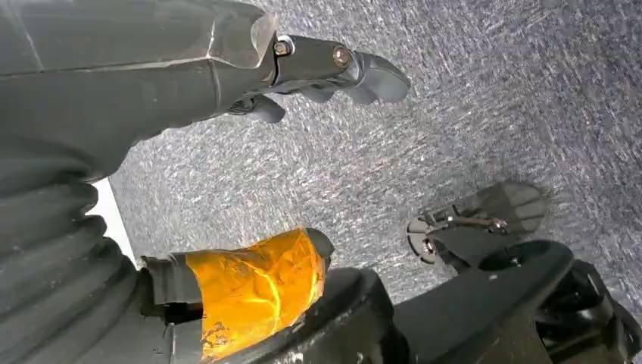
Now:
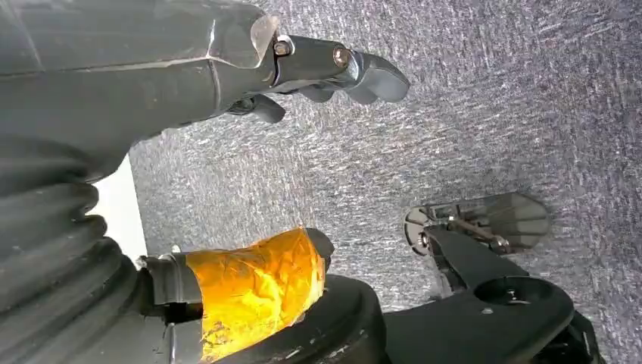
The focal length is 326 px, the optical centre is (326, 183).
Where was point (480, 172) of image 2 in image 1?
[467, 169]
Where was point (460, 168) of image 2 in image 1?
[448, 170]
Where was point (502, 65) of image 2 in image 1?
[461, 67]
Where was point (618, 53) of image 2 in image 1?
[560, 35]
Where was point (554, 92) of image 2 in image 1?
[515, 81]
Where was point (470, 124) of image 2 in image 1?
[446, 126]
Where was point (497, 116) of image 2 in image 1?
[469, 113]
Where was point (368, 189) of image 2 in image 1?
[364, 210]
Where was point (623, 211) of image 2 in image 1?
[610, 176]
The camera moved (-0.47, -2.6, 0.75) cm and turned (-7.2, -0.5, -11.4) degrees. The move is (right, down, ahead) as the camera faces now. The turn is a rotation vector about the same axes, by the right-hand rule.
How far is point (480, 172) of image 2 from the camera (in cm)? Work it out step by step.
In image 1: (467, 169)
Lens distortion: small
With the camera's turn undone = (467, 169) rotated by (7.2, 0.5, 11.4) degrees = (476, 157)
Parallax in y = 157 − 172 = -15 px
Pixels from centre = 157 − 183 = -26 px
Depth = (focal length × move down − pixels from centre × move ahead) ÷ parallax = (326 × (-2.6) − (-26) × 0.75) ÷ (-15) = (-847.6 − (-19.5)) ÷ (-15) = -828.1 ÷ (-15) = 55.2 cm
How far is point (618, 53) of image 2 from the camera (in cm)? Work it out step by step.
In image 1: (560, 35)
Lens distortion: small
With the camera's turn undone = (560, 35) rotated by (7.2, 0.5, 11.4) degrees = (609, 36)
Parallax in y = 36 − 53 = -17 px
Pixels from centre = 36 − 183 = -147 px
Depth = (focal length × move down − pixels from centre × move ahead) ÷ parallax = (326 × (-2.6) − (-147) × 0.75) ÷ (-17) = (-847.6 − (-110.25)) ÷ (-17) = -737.35 ÷ (-17) = 43.4 cm
